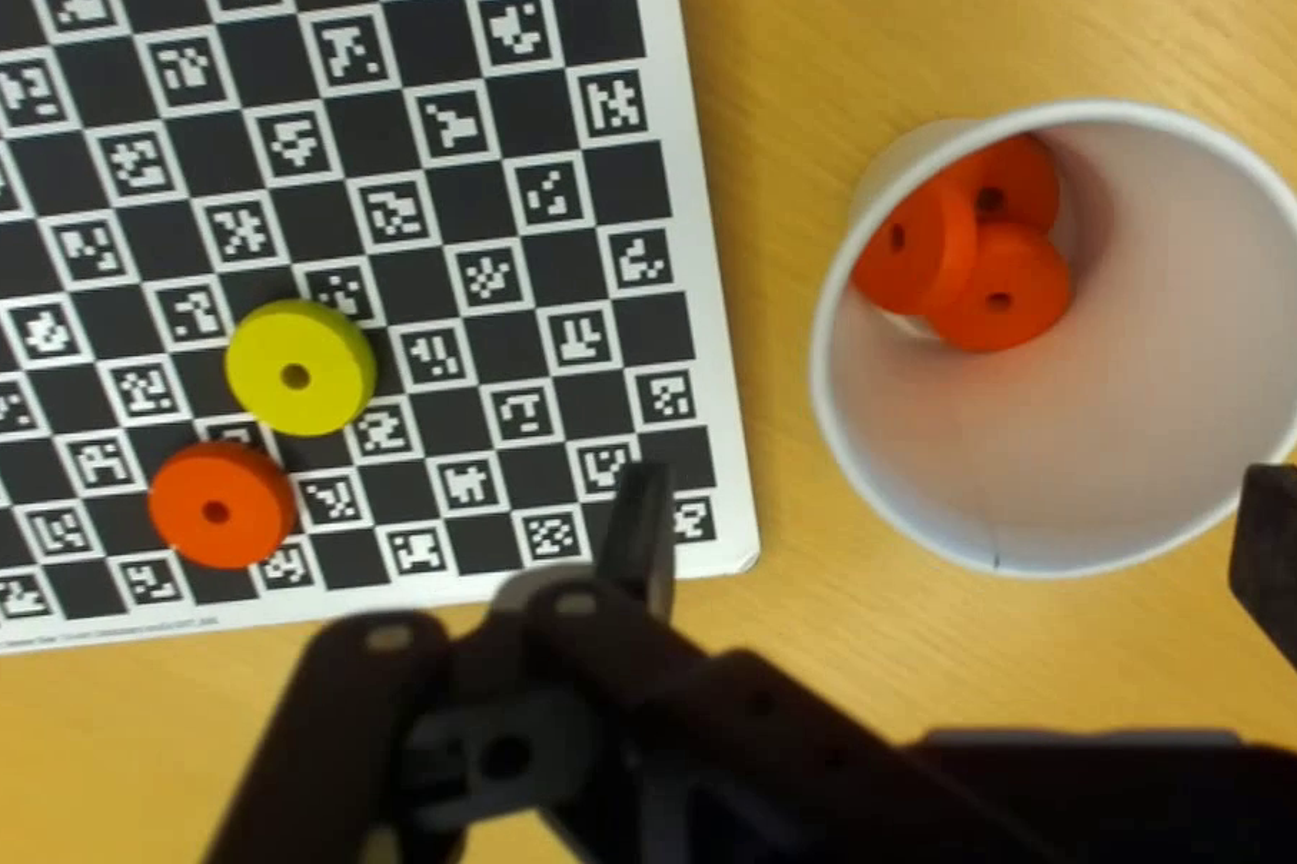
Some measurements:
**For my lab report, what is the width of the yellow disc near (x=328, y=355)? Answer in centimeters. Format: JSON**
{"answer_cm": 3.7}

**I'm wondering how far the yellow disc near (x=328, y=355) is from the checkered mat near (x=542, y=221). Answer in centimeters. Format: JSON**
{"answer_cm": 6.6}

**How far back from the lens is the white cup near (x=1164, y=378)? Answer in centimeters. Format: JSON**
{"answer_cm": 22.0}

